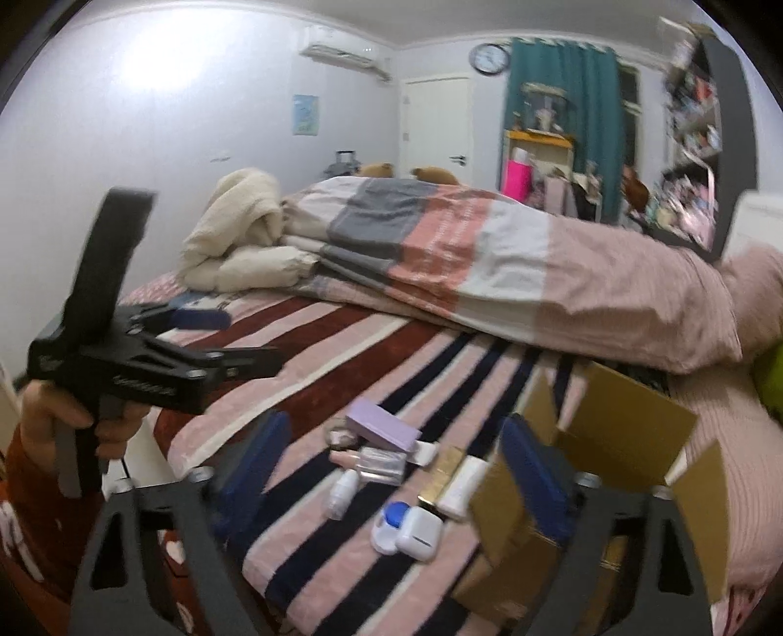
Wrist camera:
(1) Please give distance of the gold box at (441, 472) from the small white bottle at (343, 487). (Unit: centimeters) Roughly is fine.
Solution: 11 cm.
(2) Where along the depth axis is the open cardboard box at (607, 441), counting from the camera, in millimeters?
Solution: 212 mm.
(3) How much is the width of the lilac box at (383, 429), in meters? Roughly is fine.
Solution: 0.04 m.
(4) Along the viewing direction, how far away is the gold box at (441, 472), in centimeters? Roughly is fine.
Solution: 31 cm.
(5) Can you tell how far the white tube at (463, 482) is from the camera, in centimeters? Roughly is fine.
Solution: 30 cm.
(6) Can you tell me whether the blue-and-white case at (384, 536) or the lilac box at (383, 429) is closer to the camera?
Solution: The blue-and-white case.
